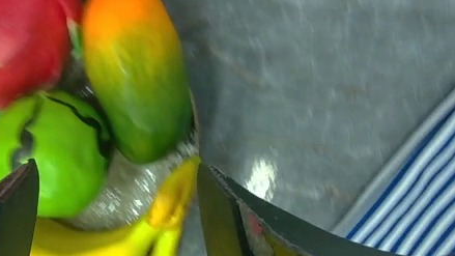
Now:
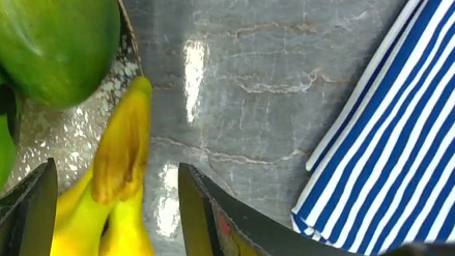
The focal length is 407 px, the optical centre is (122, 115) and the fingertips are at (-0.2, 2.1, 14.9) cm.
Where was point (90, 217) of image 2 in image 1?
[142, 236]
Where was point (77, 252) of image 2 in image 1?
out of view
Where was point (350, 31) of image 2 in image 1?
[357, 160]
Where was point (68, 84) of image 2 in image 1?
[148, 148]
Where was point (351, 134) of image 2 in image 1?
[349, 236]
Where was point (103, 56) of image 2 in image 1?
[174, 136]
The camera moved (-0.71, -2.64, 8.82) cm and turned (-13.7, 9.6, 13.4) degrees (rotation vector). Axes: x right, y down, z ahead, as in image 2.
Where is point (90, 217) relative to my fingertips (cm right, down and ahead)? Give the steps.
Same point in image 1: (142, 236)
Lens distortion: small
Corrected for the turn = (142, 236) rotated by (13.7, -9.6, -13.4) degrees = (90, 136)
Disparity in y = 136 − 217 = -81 px
Pixels from centre = 136 − 115 = 21 px
Depth = (focal length × move down − pixels from centre × move ahead) ÷ disparity = (407 × (-2.64) − 21 × 8.82) ÷ (-81) = (-1074.48 − 185.22) ÷ (-81) = -1259.7 ÷ (-81) = 15.6 cm
Right of the camera = (x − centre x) × depth ÷ focal length = (90 − 122) × 15.6 ÷ 407 = -1.2 cm
Down from the camera = (y − centre y) × depth ÷ focal length = (217 − 115) × 15.6 ÷ 407 = 3.9 cm
From the fingertips = (right, down, depth) − fingertips = (-1.2, 3.9, 15.6) − (-0.2, 2.1, 14.9) = (-1.0, 1.8, 0.7) cm
Between the fingers? maybe
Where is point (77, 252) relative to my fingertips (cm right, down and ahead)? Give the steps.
Same point in image 1: out of view, so can't triangulate
Depth ≈ 16.1 cm
Right of the camera = (x − centre x) × depth ÷ focal length = (77 − 122) × 16.1 ÷ 407 = -1.8 cm
Down from the camera = (y − centre y) × depth ÷ focal length = (252 − 115) × 16.1 ÷ 407 = 5.4 cm
From the fingertips = (right, down, depth) − fingertips = (-1.8, 5.4, 16.1) − (-0.2, 2.1, 14.9) = (-1.6, 3.3, 1.2) cm
Between the fingers? no
